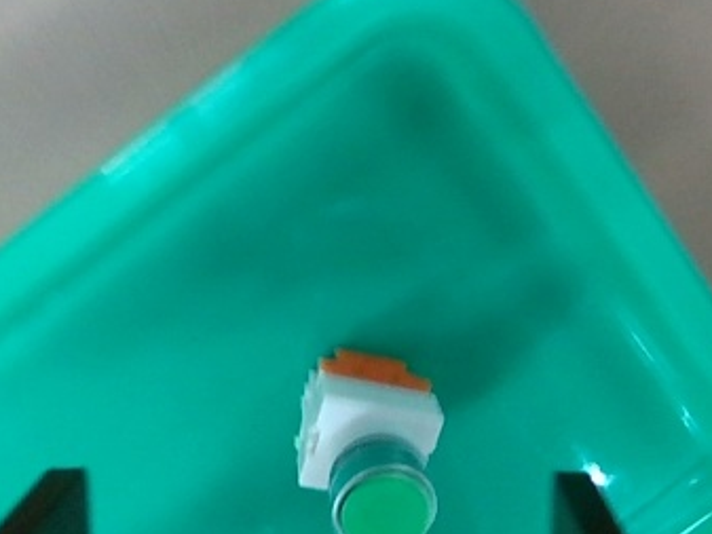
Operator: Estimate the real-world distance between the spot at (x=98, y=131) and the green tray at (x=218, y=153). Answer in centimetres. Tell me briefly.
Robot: Close to 3.7 cm.
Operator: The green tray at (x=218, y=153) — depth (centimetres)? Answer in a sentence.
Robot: Its depth is about 24.1 cm.
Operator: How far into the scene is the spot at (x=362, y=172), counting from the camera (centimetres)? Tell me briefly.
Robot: Somewhere near 25.4 cm.
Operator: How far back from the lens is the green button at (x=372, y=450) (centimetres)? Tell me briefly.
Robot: 24.6 cm.
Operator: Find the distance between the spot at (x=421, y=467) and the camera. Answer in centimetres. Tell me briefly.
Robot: Approximately 24.4 cm.
